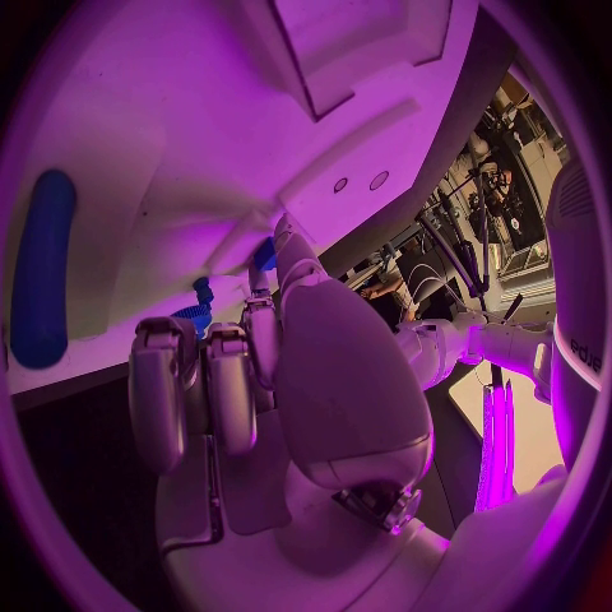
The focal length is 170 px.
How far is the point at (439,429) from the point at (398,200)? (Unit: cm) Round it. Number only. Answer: 230
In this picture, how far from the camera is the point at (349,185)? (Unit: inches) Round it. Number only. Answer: 5
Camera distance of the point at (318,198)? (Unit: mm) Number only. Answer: 113
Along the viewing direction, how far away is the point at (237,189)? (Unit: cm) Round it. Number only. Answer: 8
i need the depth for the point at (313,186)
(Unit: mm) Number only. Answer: 100
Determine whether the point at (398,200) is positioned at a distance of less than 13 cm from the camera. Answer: No
